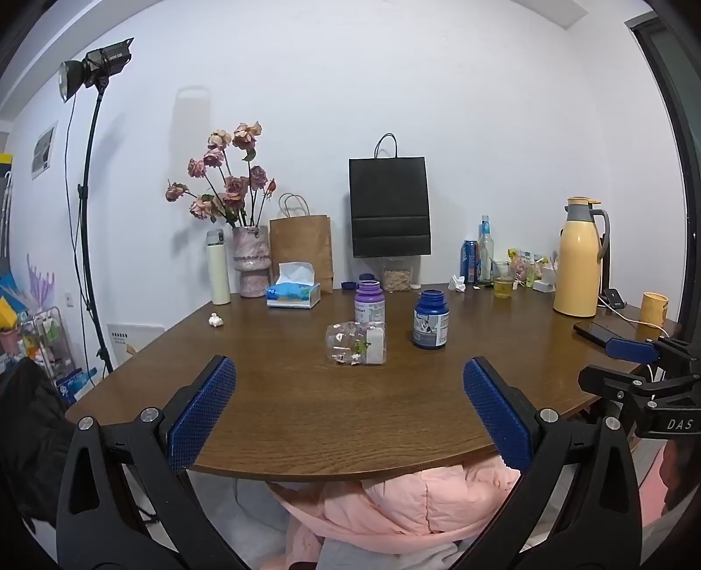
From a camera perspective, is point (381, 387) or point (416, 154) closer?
point (381, 387)

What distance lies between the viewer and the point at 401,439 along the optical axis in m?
0.239

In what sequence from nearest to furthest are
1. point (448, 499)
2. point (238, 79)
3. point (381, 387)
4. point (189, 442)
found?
point (189, 442) → point (448, 499) → point (381, 387) → point (238, 79)

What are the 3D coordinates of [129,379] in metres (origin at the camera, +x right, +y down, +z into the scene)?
(-0.359, 0.164, 0.310)

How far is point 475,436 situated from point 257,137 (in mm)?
1033

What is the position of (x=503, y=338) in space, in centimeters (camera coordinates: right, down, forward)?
(30.5, 11.6, 45.9)

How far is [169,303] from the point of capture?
0.939 metres

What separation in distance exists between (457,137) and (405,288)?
62.9cm

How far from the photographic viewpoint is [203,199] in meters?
0.702

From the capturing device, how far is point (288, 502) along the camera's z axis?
0.691 feet

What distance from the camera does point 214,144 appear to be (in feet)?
2.136

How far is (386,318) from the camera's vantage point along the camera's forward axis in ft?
2.049

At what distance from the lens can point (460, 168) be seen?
91.0 centimetres

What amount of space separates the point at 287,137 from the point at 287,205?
256 mm

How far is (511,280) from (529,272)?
0.716ft

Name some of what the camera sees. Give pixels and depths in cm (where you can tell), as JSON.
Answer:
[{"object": "clear plastic cup", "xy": [356, 343]}, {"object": "drink glass", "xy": [503, 281]}, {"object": "brown table", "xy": [307, 408], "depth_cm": 29.8}, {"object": "blue bottle", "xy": [430, 319], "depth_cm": 43.7}, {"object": "yellow jug", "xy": [577, 259], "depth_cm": 48.7}, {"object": "tissue box", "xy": [292, 290], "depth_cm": 71.9}]

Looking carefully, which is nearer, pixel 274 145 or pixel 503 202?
pixel 274 145

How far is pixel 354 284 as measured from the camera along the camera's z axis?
0.947m
